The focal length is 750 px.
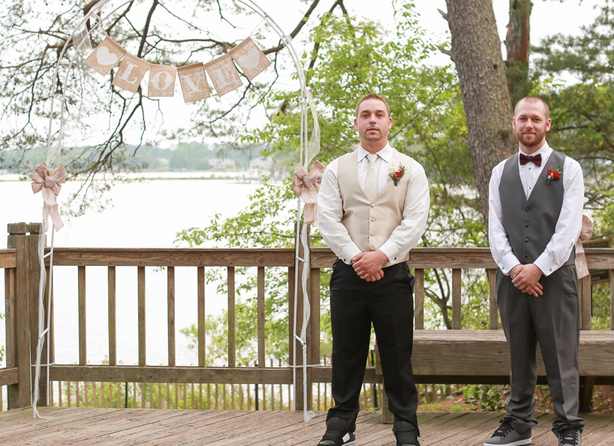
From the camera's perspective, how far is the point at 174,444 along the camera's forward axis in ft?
11.9

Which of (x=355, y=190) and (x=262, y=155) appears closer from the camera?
(x=355, y=190)

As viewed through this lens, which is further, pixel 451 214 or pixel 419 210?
pixel 451 214

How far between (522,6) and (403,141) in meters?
2.31

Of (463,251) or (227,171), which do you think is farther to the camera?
(227,171)

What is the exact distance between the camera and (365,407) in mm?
9676

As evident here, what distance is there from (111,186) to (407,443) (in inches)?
287

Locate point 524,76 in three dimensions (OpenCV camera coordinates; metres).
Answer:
(2.73, -1.84, 9.47)

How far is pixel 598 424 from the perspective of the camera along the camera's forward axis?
3912mm

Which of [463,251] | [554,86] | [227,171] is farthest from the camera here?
[227,171]

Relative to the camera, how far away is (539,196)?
3.33 meters

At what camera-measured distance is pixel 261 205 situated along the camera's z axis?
10784 millimetres

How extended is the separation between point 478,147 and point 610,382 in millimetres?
2726

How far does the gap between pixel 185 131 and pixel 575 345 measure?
300 inches

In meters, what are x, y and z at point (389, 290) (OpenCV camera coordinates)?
(0.37, 0.30, 3.36)

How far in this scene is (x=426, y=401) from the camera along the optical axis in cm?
983

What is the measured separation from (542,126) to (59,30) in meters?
6.94

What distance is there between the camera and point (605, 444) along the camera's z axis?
3.57 meters

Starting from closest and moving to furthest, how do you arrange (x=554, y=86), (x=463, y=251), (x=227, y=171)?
(x=463, y=251)
(x=554, y=86)
(x=227, y=171)

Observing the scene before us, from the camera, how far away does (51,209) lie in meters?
4.15

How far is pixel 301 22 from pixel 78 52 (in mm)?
7063

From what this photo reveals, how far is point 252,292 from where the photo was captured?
16.4 meters

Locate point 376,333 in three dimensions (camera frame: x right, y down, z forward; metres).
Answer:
(0.32, 0.52, 3.52)
